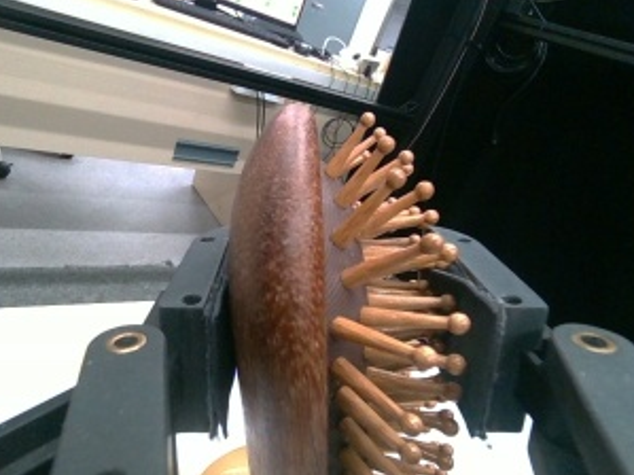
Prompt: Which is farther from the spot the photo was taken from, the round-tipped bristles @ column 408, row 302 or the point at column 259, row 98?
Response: The point at column 259, row 98.

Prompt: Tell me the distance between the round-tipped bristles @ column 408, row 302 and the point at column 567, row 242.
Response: That's roughly 50.1 in.

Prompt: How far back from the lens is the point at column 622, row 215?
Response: The camera is 43.5 in from the point at column 622, row 215.

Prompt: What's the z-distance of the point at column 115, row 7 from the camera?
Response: Roughly 41.2 in from the viewpoint.

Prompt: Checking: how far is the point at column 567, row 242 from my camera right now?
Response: 47.6 in from the camera.

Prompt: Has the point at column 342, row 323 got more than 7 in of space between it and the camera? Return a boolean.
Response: False

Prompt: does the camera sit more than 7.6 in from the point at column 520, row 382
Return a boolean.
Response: False

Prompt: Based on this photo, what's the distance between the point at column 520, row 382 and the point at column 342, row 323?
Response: 1.3 in

